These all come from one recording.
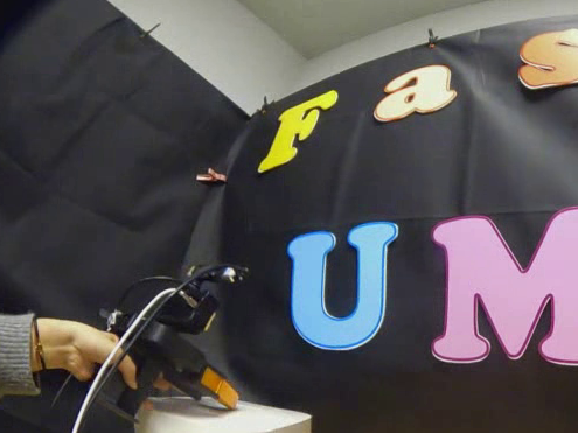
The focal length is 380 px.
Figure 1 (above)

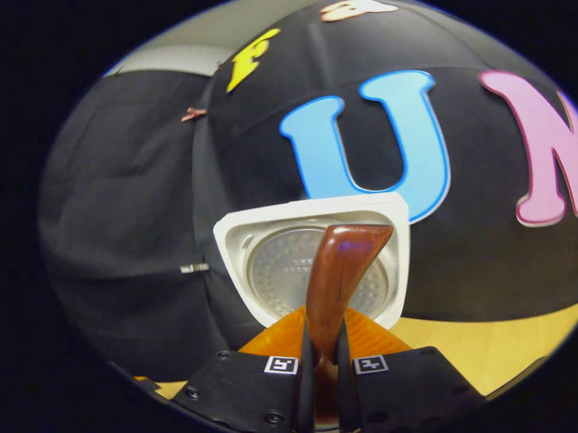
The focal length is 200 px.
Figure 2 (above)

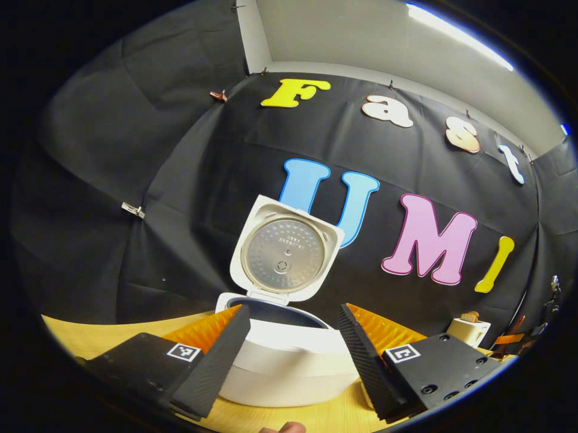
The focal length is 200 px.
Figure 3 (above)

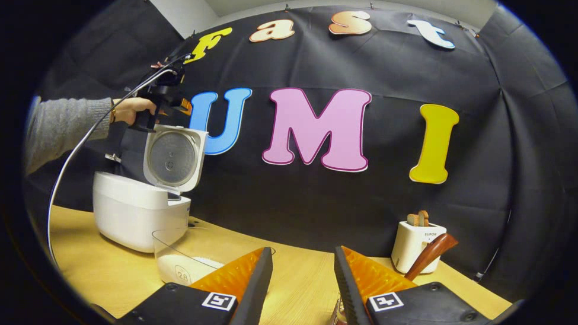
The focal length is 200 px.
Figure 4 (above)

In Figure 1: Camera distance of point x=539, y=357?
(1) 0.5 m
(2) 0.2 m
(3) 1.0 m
1

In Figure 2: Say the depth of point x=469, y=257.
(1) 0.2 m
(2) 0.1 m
1

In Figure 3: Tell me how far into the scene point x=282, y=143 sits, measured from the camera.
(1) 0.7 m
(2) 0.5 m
1

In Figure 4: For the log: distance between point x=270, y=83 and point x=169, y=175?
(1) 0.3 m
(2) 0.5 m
2

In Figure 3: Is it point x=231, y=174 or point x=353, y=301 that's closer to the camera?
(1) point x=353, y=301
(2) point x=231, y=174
1

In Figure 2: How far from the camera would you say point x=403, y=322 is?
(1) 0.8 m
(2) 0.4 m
2

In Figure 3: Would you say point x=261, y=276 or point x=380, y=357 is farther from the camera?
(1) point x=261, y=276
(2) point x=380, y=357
1

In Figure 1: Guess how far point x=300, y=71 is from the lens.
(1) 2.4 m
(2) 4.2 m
1

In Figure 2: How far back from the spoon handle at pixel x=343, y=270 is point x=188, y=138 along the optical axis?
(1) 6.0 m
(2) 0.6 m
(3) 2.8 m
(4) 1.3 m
2

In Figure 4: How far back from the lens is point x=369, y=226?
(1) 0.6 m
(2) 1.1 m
1

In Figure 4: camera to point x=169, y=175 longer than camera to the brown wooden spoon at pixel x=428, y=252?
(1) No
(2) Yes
2

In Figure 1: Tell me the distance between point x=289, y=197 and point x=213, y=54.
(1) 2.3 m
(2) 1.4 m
2

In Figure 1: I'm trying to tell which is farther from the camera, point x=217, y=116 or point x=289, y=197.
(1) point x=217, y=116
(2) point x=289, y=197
1

